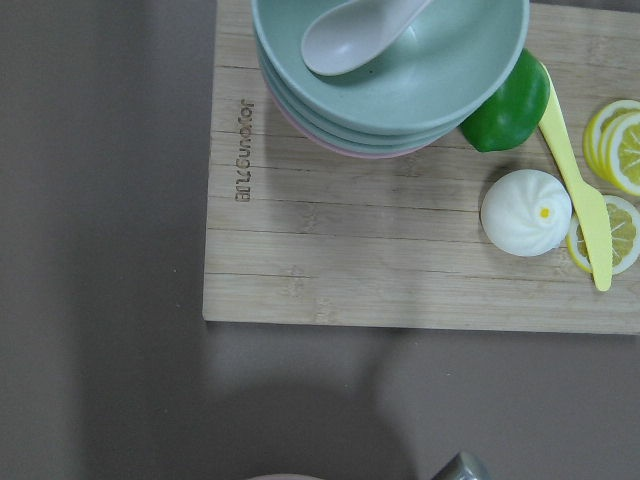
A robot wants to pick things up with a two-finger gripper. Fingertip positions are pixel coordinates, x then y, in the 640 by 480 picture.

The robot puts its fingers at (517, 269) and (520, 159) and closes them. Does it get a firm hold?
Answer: Yes

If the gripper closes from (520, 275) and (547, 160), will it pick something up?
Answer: Yes

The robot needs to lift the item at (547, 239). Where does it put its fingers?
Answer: [[514, 157], [521, 270]]

